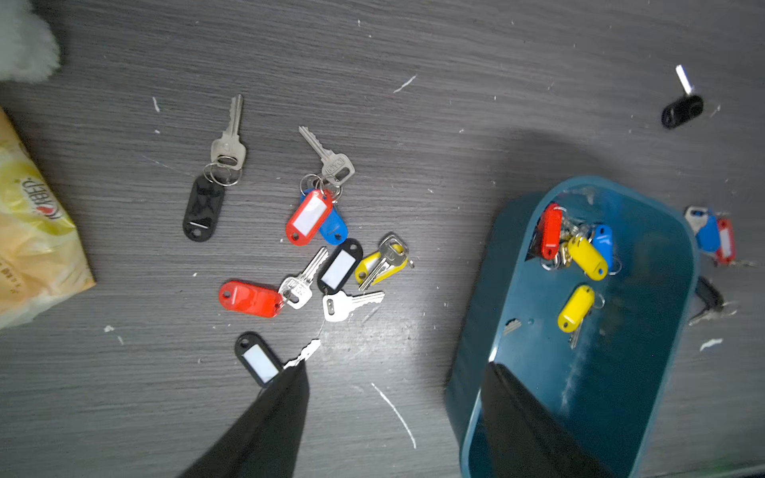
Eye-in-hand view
- Tell me the coordinates of the red-tagged key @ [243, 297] in the camera's frame of reference, where the axes are x right, y up, z backward, in cm.
= (-11.5, -5.0, -21.2)
- How is the black tag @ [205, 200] positioned relative to the gripper's fingertips? Answer with x, y, z in cm, where the camera axes are x right, y up, z backward.
= (-13.8, 7.2, -10.7)
